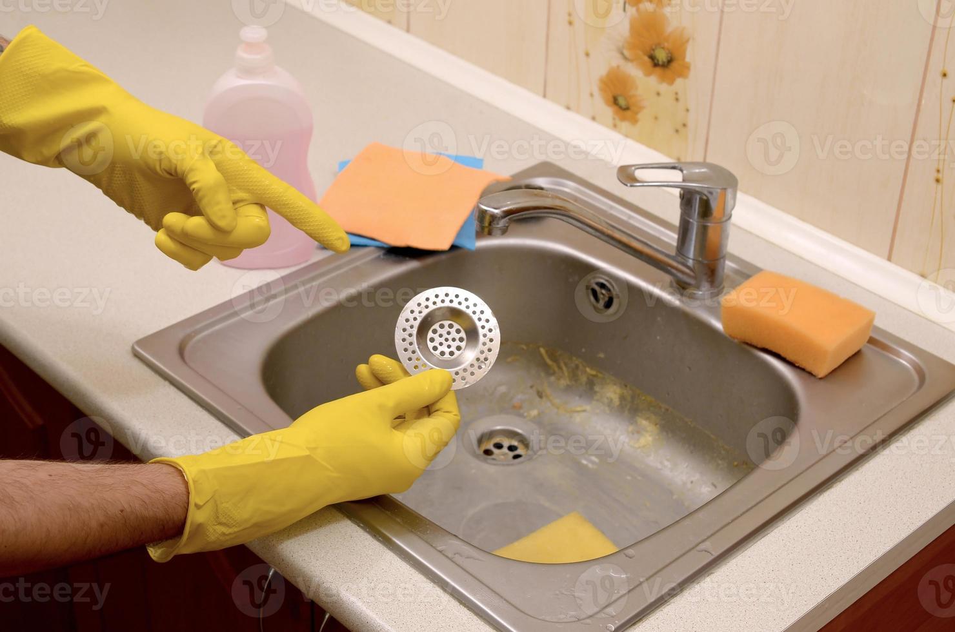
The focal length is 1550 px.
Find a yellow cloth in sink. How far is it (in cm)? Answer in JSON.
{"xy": [561, 542], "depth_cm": 120.9}
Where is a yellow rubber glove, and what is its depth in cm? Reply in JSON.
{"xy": [314, 462], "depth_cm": 109.7}
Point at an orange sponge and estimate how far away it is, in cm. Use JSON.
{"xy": [797, 321], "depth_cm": 123.9}
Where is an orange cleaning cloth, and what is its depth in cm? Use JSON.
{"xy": [405, 196], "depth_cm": 140.5}
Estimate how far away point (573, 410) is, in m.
1.411
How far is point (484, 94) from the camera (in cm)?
161.1
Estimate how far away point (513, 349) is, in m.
1.453
